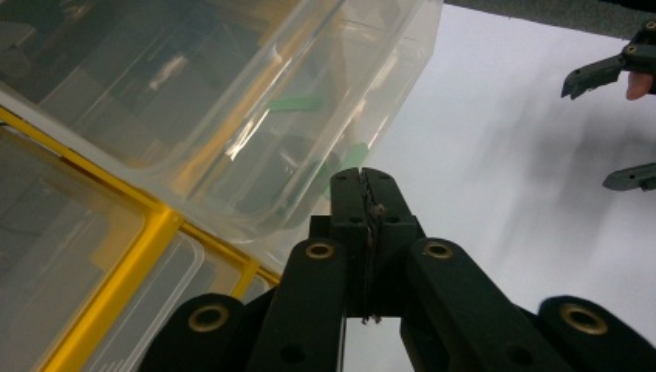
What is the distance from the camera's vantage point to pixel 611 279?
0.289 m

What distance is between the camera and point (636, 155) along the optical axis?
0.332m

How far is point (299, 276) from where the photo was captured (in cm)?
6.6

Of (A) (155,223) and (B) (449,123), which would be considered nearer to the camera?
(A) (155,223)

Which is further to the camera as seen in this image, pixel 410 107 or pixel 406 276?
pixel 410 107

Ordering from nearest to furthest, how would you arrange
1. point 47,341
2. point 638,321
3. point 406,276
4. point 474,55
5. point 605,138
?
point 406,276 → point 47,341 → point 638,321 → point 605,138 → point 474,55

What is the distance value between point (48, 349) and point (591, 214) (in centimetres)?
40.2

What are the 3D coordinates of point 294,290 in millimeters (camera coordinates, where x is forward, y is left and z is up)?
(63, 6, -20)

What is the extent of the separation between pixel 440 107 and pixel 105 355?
373 millimetres

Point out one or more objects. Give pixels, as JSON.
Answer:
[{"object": "clear drawer", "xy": [256, 117]}]

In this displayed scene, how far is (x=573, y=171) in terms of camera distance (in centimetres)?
33.5

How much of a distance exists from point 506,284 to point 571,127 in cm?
18.9

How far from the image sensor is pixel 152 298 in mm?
138

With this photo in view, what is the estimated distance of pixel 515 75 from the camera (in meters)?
0.393

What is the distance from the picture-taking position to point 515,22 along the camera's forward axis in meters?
0.427

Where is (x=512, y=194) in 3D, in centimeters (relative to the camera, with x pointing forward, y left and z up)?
(33.3, -18.7, -0.9)

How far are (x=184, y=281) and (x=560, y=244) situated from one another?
322 mm

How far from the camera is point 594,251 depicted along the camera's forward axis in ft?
0.986
